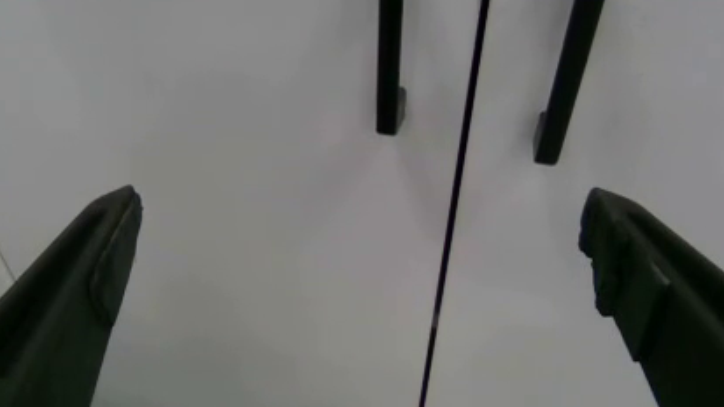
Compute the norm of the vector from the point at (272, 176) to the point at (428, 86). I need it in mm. 118
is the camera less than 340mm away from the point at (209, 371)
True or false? False.
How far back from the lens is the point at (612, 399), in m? 0.411
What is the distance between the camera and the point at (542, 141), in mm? 280
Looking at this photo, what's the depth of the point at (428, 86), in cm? 29.8
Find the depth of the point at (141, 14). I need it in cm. 31.0
